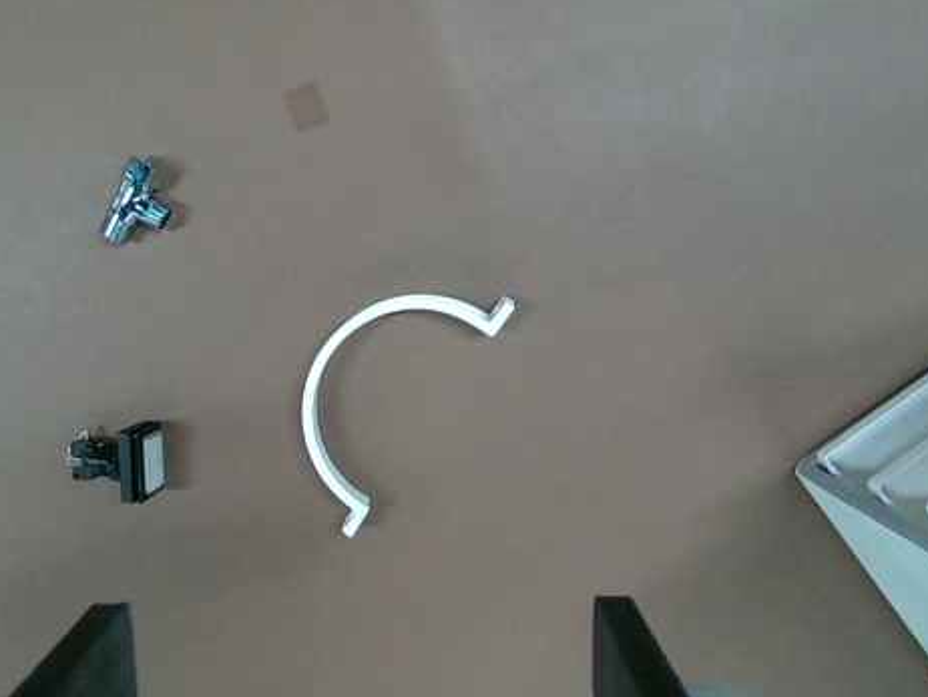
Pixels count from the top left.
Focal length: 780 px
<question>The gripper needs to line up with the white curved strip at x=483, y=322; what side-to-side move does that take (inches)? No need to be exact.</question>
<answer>2 inches to the right, roughly.</answer>
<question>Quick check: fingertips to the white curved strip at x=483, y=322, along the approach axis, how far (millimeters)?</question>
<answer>363 millimeters more.</answer>
